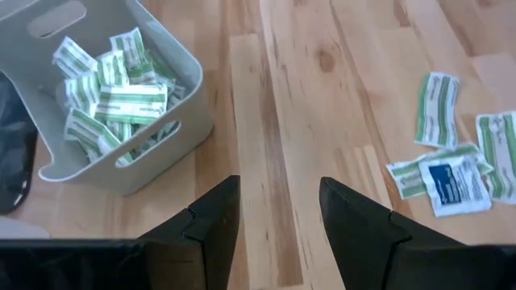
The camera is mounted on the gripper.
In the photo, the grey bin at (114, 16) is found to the left of the gripper.
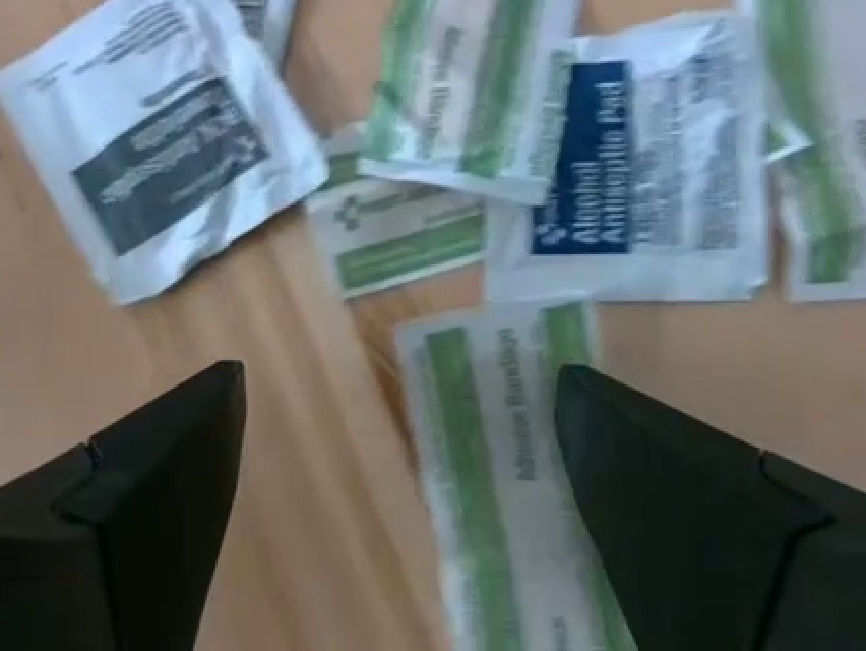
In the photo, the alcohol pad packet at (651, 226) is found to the right of the gripper.
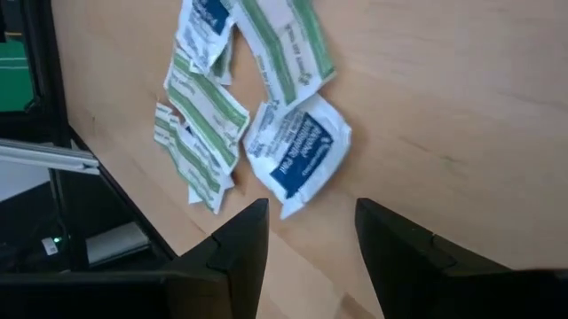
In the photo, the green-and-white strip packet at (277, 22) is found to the left of the gripper.
